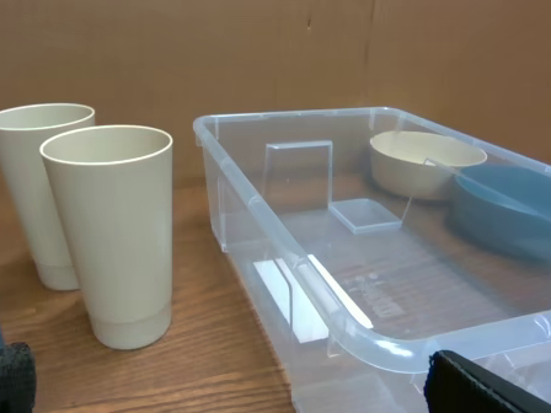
the blue bowl located at (523,213) L-R distance from jaws ... right: 0.268 m
approach-axis distance from the fingertips to the blue bowl located at (523,213) ... 0.262 m
